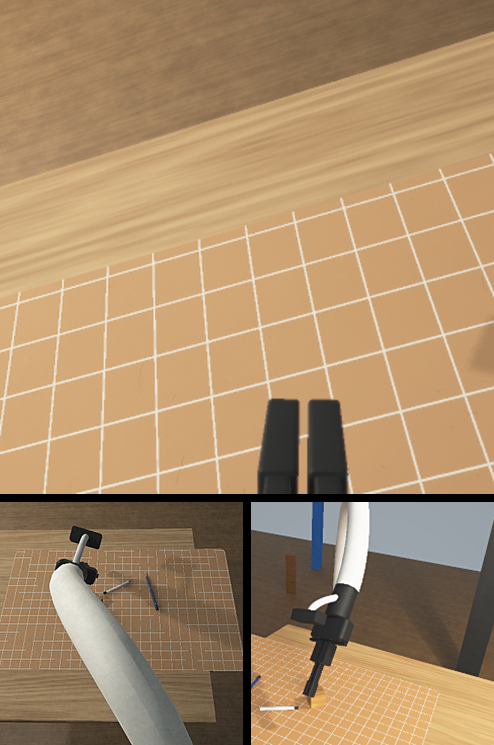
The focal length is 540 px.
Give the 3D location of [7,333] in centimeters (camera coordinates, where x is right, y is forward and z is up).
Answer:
(-12.4, 29.9, -4.5)

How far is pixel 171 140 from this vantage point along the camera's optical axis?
1.105ft

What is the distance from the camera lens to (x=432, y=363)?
0.217m

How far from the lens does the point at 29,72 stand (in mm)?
1622

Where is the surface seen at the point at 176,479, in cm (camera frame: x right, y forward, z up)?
(-2.8, 22.9, -9.6)

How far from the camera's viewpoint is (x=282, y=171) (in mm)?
296

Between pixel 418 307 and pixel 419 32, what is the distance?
1163 millimetres

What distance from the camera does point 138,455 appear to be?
0.788 ft

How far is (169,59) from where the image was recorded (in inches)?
57.23

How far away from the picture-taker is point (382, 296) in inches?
9.40

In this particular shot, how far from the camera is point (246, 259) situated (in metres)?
0.273

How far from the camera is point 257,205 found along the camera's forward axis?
0.289 meters

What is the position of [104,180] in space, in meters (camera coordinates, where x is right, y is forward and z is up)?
(-0.085, 0.337, 0.040)
